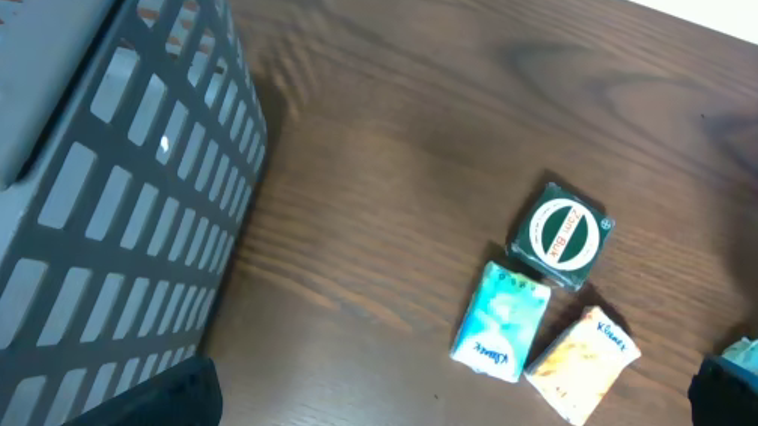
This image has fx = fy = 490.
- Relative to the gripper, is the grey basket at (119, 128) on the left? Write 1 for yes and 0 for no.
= 1
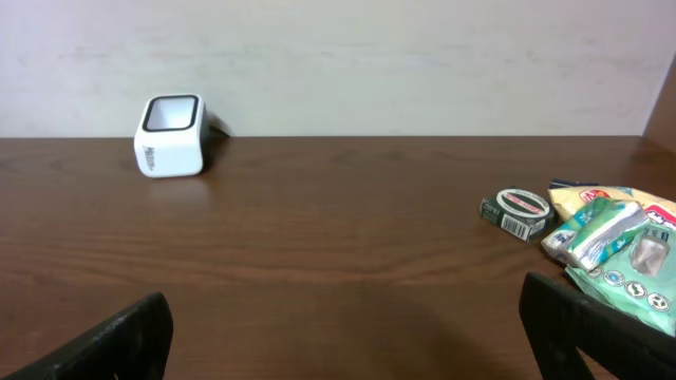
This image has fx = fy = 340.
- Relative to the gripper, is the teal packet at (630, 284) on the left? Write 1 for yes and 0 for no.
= 0
